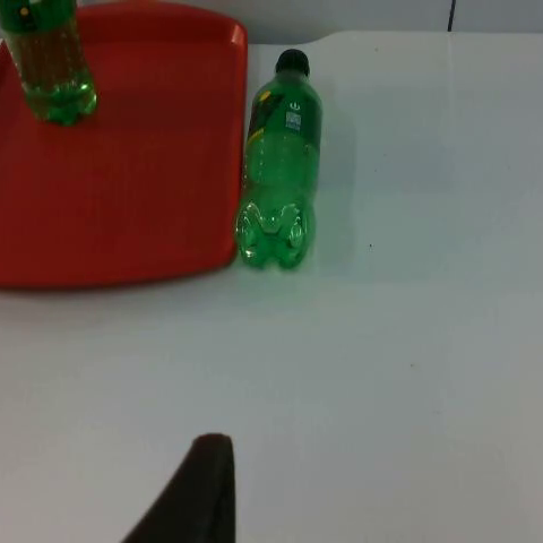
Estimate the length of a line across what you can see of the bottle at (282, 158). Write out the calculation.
Physical size ≈ 5.6 cm
Edge pixels: (245, 156), (318, 160)
Size in pixels = √((318 - 245)² + (160 - 156)²) = 73 px
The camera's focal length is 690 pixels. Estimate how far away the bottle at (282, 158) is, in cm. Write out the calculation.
Distance from the camera = focal length × physical size / size in pixels = 690 × 5.6 / 73 = 52.9 cm
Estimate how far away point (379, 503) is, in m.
0.396
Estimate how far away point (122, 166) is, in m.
0.602
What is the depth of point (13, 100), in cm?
67.4
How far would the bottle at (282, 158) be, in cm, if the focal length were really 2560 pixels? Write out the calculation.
Distance from the camera = focal length × physical size / size in pixels = 2560 × 5.6 / 73 = 196.4 cm
